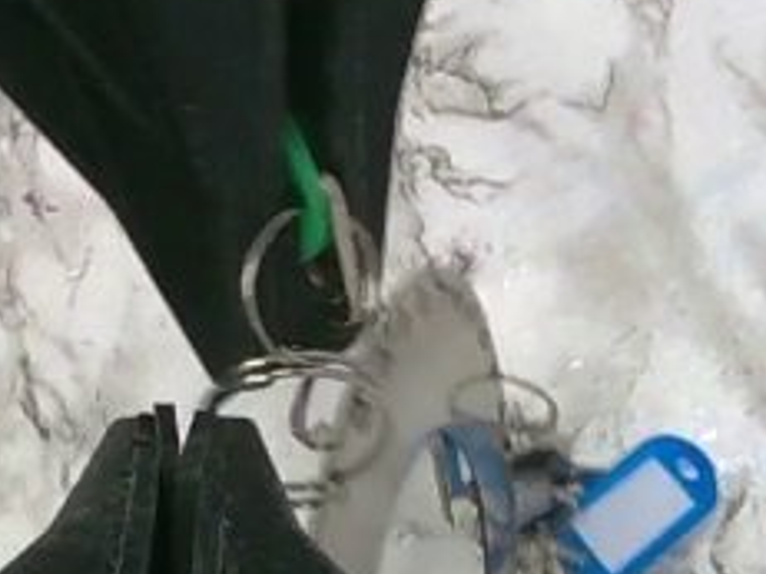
width of the blue-tagged key: 2 cm
the blue-tagged key end-to-end length: 4 cm
measured depth of the blue-tagged key: 29 cm
